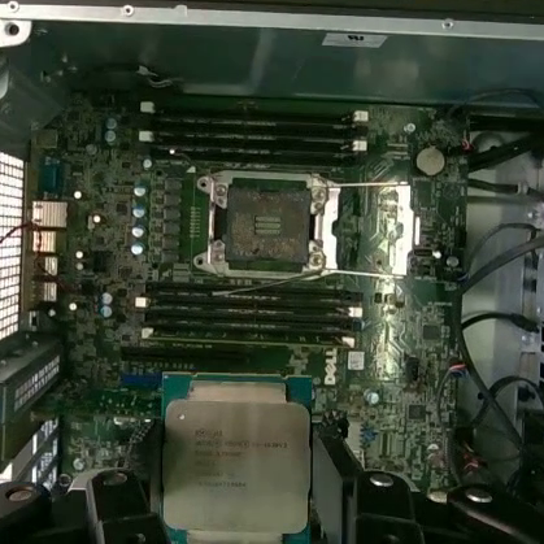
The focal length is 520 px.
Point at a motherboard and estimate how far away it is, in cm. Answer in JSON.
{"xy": [229, 235], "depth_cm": 36.9}
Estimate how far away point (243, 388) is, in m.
0.158
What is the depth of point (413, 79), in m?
0.311
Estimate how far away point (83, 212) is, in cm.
37.1
